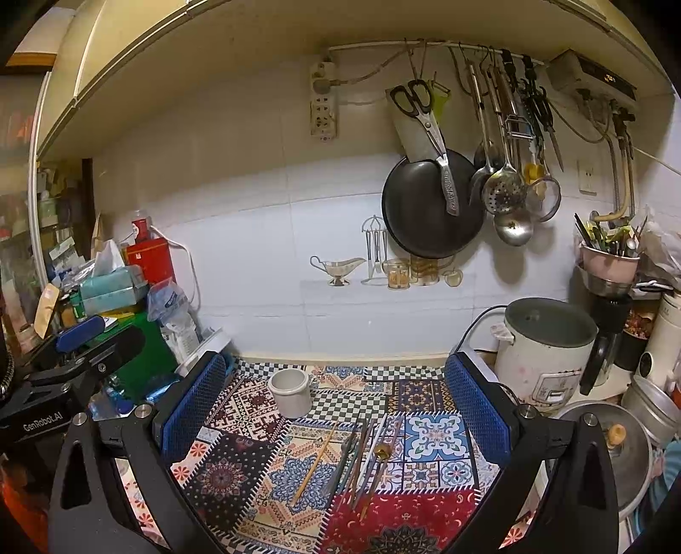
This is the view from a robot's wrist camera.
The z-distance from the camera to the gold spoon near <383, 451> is 43 cm.
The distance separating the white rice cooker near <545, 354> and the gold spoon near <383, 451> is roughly 37 cm.
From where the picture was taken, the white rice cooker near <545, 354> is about 36 cm away.
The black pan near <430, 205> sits 48 cm from the camera.
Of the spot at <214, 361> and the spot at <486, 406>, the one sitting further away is the spot at <214, 361>.
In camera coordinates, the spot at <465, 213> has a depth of 48 cm.
